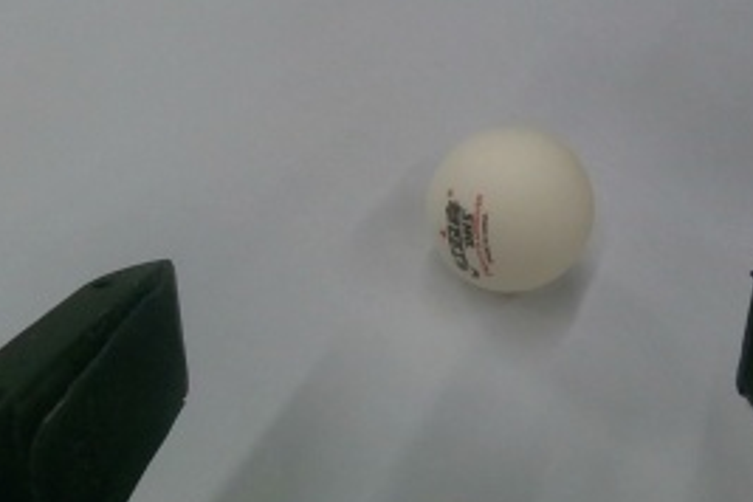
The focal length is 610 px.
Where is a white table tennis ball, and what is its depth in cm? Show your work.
Pixel: (511, 198)
Endpoints: (427, 211), (593, 211)
Size in the image = 593 - 427 = 166 px
Real size ~ 3.8 cm
Distance from the camera = focal length * real size / size in the image = 610 * 3.8 / 166 = 14.0 cm
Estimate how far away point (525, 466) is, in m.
0.128
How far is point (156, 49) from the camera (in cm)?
21.6
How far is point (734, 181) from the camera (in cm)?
19.9
